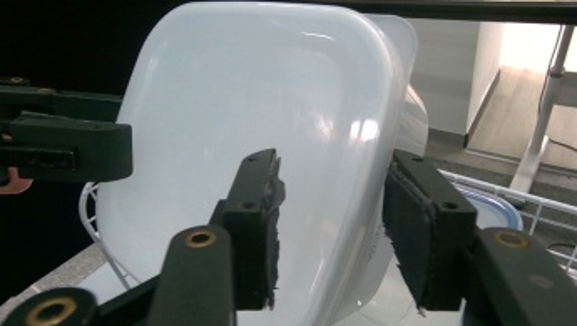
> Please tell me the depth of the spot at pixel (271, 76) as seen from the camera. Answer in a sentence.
The range from the camera to the spot at pixel (271, 76) is 5.5 inches.
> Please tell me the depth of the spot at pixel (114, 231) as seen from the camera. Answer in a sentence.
The range from the camera to the spot at pixel (114, 231) is 7.4 inches.
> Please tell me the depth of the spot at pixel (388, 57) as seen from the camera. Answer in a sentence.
The range from the camera to the spot at pixel (388, 57) is 4.0 inches.
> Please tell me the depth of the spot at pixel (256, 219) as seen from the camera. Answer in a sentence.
The range from the camera to the spot at pixel (256, 219) is 2.9 inches.
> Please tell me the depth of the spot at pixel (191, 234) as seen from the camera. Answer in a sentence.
The range from the camera to the spot at pixel (191, 234) is 2.7 inches.
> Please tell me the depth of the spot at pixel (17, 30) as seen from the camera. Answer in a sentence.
The range from the camera to the spot at pixel (17, 30) is 36.6 inches.
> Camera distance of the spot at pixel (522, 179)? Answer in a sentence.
The camera sees the spot at pixel (522, 179) at a depth of 56.1 inches.
